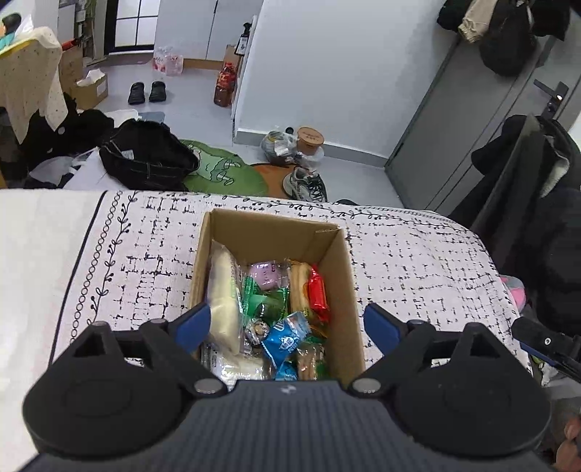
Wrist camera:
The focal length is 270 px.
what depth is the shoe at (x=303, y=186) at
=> Around 107.4 cm.
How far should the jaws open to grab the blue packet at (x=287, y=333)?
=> I'd put it at 3.3 cm.
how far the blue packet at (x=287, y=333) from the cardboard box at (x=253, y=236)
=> Somewhere around 11.9 cm.
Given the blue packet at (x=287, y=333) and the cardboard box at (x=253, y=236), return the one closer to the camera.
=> The closer one is the blue packet.
